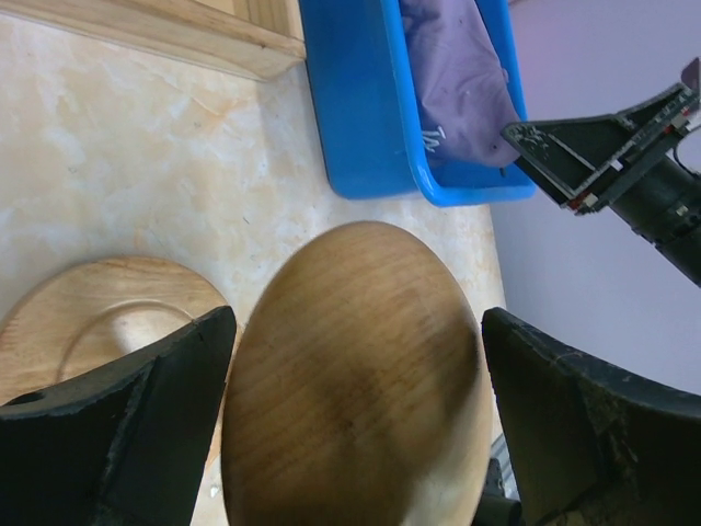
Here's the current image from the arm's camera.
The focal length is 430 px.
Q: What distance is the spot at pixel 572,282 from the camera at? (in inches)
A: 29.1
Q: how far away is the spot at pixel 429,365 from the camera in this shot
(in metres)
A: 0.114
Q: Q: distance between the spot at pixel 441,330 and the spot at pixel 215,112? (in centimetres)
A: 29.8
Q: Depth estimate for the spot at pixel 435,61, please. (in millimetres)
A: 349
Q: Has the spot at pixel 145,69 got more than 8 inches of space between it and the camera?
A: Yep
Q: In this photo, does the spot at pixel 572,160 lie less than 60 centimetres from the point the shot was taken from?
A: Yep
